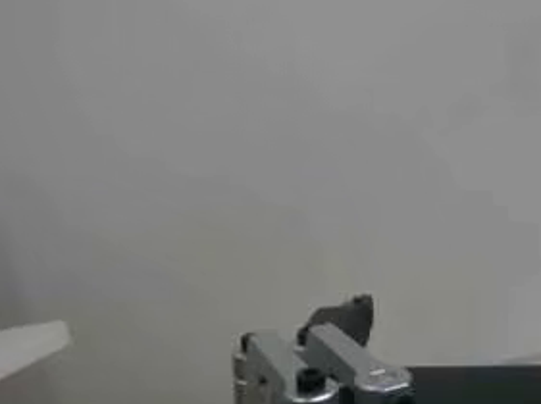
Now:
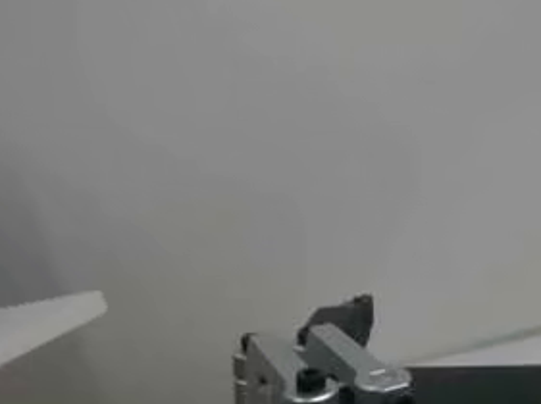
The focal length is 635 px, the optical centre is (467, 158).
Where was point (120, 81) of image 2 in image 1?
[95, 102]
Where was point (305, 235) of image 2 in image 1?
[282, 262]
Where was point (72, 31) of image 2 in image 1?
[47, 50]
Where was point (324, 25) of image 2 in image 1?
[306, 49]
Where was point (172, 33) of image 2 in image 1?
[150, 54]
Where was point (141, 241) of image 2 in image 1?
[113, 265]
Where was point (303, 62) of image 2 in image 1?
[283, 85]
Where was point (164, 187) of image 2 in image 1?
[138, 210]
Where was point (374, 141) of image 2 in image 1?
[355, 167]
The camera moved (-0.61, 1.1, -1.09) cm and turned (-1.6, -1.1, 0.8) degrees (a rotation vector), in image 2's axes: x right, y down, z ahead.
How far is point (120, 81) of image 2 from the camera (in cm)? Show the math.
Same point in image 1: (95, 102)
Lens distortion: small
With the camera's turn undone = (95, 102) rotated by (1.6, 1.1, -0.8) degrees = (109, 90)
Shift in x = 109 - 120 = -11 px
Pixels from centre = 109 - 467 = -358 px
Depth = (focal length * move right - pixels from centre * move ahead) / shift = (635 * (-0.61) - (-358) * (-1.09)) / (-11) = (-387.35 - 390.22) / (-11) = -777.57 / (-11) = 70.7 cm
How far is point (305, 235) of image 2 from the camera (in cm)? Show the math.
Same point in image 1: (282, 262)
Lens distortion: small
With the camera's turn undone = (282, 262) rotated by (1.6, 1.1, -0.8) degrees = (297, 246)
Shift in y = 246 - 235 = 11 px
Pixels from centre = 246 - 158 = 88 px
Depth = (focal length * move down - pixels from centre * move ahead) / shift = (635 * 1.1 - 88 * (-1.09)) / 11 = (698.5 - (-95.92)) / 11 = 794.42 / 11 = 72.2 cm
